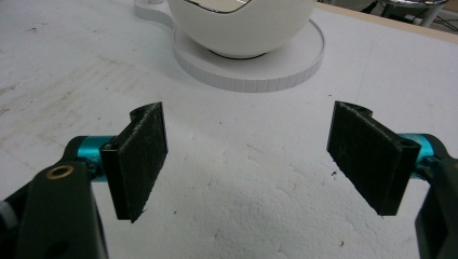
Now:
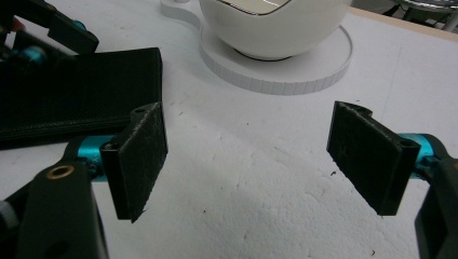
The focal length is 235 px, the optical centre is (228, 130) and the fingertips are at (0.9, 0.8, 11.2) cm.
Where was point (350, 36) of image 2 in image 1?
[321, 30]
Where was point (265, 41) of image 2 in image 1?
[236, 40]
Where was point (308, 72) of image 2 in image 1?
[281, 69]
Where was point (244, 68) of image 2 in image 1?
[217, 67]
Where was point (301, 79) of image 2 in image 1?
[274, 76]
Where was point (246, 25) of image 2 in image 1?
[216, 24]
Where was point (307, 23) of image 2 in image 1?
[274, 19]
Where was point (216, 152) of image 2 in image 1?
[188, 152]
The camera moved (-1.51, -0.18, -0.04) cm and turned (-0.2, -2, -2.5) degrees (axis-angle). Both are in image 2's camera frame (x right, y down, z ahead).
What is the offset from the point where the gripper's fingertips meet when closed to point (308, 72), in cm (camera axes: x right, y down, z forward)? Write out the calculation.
In image 1: (281, 69)
Lens distortion: small
Corrected for the turn = (281, 69) rotated by (0.2, 2, 2.5) degrees = (292, 70)
Disparity in x = 292 - 308 = -16 px
Pixels from centre = 292 - 228 = 64 px
Depth = (focal length * move right - pixels from centre * move ahead) / disparity = (235 * (-1.51) - 64 * (-0.04)) / (-16) = (-354.85 - (-2.56)) / (-16) = -352.29 / (-16) = 22.0 cm
Right of the camera = (x - centre x) * depth / focal length = (308 - 228) * 22.0 / 235 = 7.5 cm
Down from the camera = (y - centre y) * depth / focal length = (72 - 130) * 22.0 / 235 = -5.4 cm
Offset = (right, down, depth) - fingertips = (7.5, -5.4, 22.0) - (0.9, 0.8, 11.2) = (6.6, -6.2, 10.8) cm
Would the fingertips close on that exact spot? no
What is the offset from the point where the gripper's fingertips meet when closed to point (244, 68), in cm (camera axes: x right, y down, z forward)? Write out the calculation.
In image 1: (217, 67)
Lens distortion: small
Corrected for the turn = (217, 67) rotated by (0.2, 2, 2.5) degrees = (228, 66)
Disparity in x = 228 - 244 = -16 px
Pixels from centre = 228 - 228 = 0 px
Depth = (focal length * move right - pixels from centre * move ahead) / disparity = (235 * (-1.51) - 0 * (-0.04)) / (-16) = (-354.85 - 0) / (-16) = -354.85 / (-16) = 22.2 cm
Right of the camera = (x - centre x) * depth / focal length = (244 - 228) * 22.2 / 235 = 1.5 cm
Down from the camera = (y - centre y) * depth / focal length = (68 - 130) * 22.2 / 235 = -5.9 cm
Offset = (right, down, depth) - fingertips = (1.5, -5.9, 22.2) - (0.9, 0.8, 11.2) = (0.6, -6.7, 11.0) cm
Would the fingertips close on that exact spot? no
